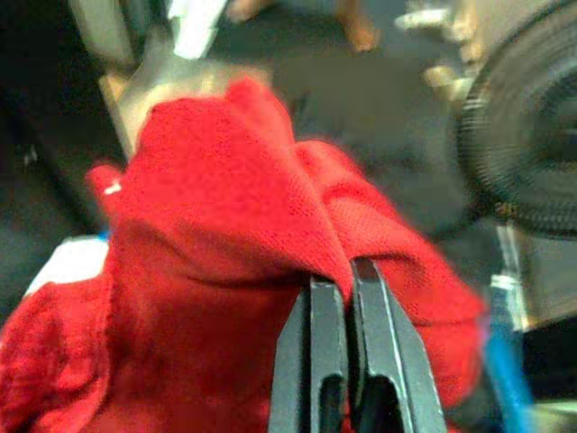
point x=458, y=283 camera distance: 115 millimetres
camera depth of point x=144, y=272: 142 millimetres
camera distance point x=558, y=188 minus the red garment at x=225, y=226: 378 millimetres
greater camera distance (point x=130, y=274, point x=459, y=373): point x=130, y=274
